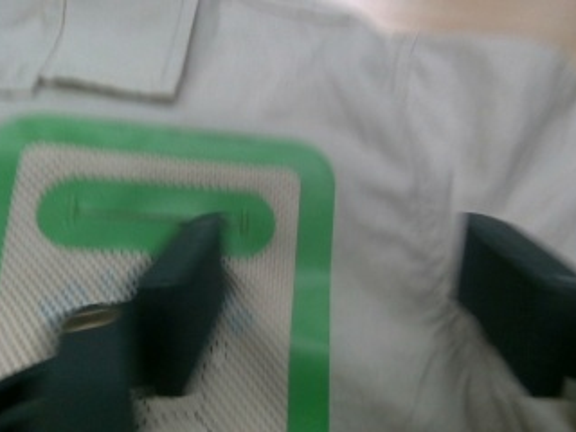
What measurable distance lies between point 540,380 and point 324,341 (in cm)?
5.3

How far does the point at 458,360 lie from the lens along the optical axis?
0.09 metres

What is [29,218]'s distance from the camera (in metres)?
0.12

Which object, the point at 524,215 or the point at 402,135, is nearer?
the point at 524,215

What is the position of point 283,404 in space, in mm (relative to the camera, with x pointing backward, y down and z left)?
(-97, 47, 1)

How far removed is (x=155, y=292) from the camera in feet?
0.22

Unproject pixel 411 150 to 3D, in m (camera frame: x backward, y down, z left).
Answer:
(-0.135, -0.023, -0.043)

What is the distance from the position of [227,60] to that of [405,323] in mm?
119

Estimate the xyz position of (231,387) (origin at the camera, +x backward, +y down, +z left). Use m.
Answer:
(-0.090, 0.039, 0.013)

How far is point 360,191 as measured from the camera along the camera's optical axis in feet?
0.42

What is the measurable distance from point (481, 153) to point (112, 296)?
0.12m

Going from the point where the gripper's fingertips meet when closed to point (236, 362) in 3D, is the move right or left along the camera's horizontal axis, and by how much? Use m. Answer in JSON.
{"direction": "left", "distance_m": 0.027}

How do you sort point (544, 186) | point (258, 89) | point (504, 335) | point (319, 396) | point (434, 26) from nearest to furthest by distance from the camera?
point (504, 335) < point (319, 396) < point (544, 186) < point (258, 89) < point (434, 26)

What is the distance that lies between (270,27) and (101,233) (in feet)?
0.36

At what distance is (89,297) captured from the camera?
0.309 ft

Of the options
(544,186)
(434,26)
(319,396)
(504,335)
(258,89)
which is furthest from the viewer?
(434,26)

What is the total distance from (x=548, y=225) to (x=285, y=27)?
12.7cm

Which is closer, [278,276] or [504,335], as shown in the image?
[504,335]

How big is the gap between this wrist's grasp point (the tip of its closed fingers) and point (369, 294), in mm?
18

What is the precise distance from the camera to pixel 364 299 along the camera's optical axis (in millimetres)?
111

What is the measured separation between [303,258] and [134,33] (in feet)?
0.39

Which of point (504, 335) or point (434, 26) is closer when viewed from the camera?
point (504, 335)

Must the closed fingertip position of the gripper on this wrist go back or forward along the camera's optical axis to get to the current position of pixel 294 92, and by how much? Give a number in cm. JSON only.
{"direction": "forward", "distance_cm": 3.6}

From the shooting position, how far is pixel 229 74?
151mm

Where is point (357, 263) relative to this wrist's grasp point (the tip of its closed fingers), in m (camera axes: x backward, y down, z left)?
(-0.006, 0.008, -0.006)

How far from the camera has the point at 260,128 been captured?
138mm

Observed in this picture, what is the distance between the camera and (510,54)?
163 millimetres
